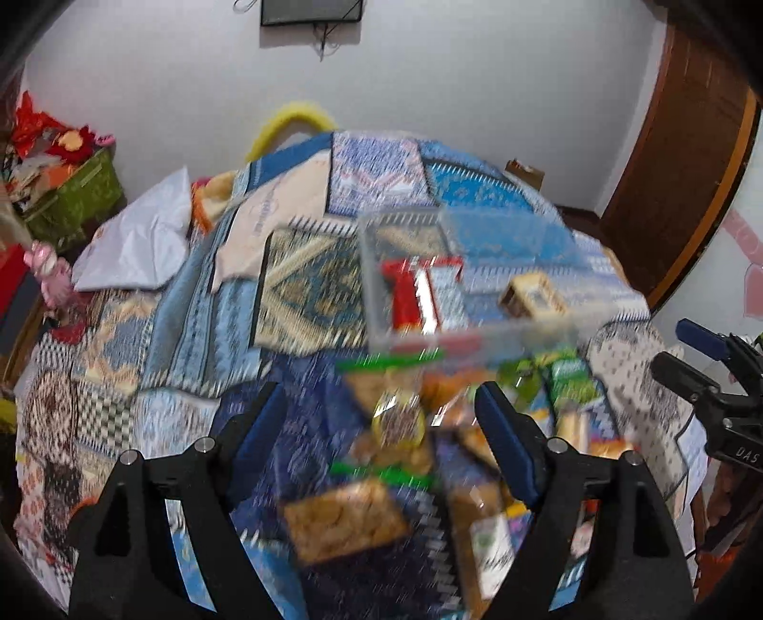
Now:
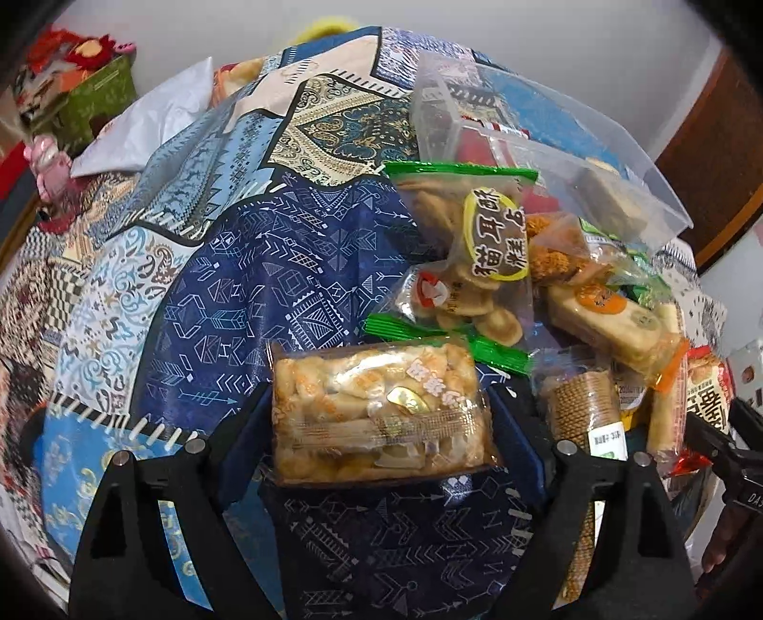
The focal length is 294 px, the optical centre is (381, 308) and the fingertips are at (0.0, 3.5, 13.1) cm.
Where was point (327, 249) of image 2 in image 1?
[307, 413]
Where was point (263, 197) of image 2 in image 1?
[257, 380]
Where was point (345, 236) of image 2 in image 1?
[317, 401]
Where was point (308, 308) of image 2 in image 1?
[299, 459]
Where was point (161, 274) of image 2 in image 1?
[194, 428]
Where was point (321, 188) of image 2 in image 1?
[296, 359]
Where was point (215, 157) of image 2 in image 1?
[210, 317]
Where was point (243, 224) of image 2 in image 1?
[247, 397]
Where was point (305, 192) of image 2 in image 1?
[285, 368]
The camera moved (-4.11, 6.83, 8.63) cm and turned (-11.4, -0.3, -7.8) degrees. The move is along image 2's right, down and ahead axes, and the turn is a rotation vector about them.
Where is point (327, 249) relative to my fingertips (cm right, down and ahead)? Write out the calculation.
Same point in image 1: (307, 413)
Lens distortion: too large to triangulate
Depth by eye ~ 17.0 cm
Right of the camera = (x - centre x) * depth / focal length = (327 - 381) * 17.0 / 294 = -3.1 cm
Down from the camera = (y - centre y) * depth / focal length = (249 - 308) * 17.0 / 294 = -3.4 cm
Offset = (right, down, depth) - fingertips = (-3.1, -3.4, 17.0) - (0.0, 3.5, 13.1) = (-3.1, -6.9, 3.9) cm
If I closed now, would that point be between the fingertips? no
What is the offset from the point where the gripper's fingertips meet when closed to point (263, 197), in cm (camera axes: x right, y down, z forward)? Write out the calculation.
Same point in image 1: (257, 380)
Lens distortion: too large to triangulate
Depth by eye ~ 16.1 cm
Right of the camera ~ -7.3 cm
Down from the camera ~ -6.8 cm
Offset = (right, down, depth) - fingertips = (-7.3, -6.8, 16.1) - (0.0, 3.5, 13.1) = (-7.3, -10.3, 3.0) cm
If I closed now, would that point be between the fingertips? no
